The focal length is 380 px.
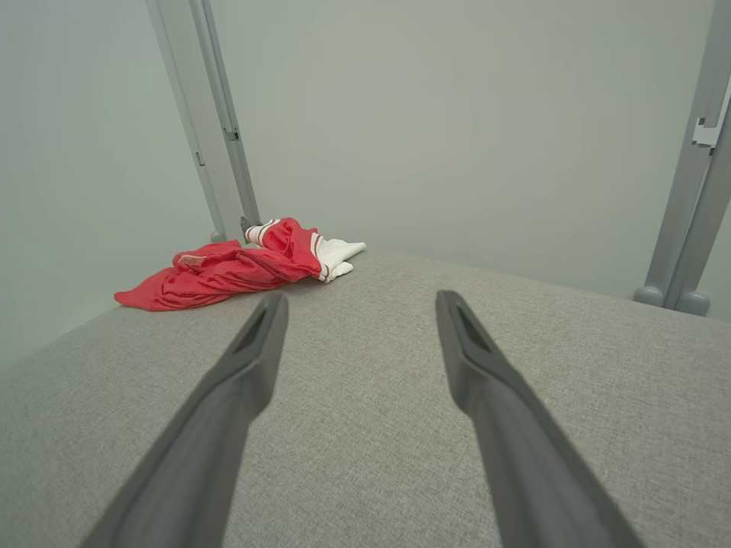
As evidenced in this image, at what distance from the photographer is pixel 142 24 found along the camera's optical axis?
76.2 centimetres

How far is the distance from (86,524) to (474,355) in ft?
0.971

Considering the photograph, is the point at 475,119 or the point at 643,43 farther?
the point at 475,119

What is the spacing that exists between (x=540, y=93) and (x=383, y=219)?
0.378 metres

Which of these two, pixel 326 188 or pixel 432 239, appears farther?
pixel 326 188

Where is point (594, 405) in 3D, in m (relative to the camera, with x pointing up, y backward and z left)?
(-0.089, -0.259, -0.155)

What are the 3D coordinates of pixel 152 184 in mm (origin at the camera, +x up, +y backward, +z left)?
(209, -849, 497)

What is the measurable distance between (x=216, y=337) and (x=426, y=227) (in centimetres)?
51.8

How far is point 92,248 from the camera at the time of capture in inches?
30.45

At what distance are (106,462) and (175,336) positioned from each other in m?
0.143

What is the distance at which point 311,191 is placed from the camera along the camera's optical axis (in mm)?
915

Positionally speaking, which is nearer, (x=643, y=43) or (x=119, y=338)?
(x=119, y=338)

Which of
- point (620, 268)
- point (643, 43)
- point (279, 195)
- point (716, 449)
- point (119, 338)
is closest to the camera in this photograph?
point (716, 449)

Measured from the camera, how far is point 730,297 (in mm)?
557

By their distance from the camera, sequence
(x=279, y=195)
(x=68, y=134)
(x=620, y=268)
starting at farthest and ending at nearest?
(x=279, y=195)
(x=68, y=134)
(x=620, y=268)

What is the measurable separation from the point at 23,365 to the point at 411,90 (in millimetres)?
701

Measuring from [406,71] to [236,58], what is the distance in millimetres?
445

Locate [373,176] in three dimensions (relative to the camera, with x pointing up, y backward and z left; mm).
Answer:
(207, -802, -17)

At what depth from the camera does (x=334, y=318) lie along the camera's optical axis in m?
0.382

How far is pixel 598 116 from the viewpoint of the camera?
0.549 meters

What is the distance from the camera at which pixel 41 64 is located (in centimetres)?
63.4

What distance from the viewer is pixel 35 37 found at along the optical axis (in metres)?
0.617

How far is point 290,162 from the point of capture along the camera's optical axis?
0.915 meters
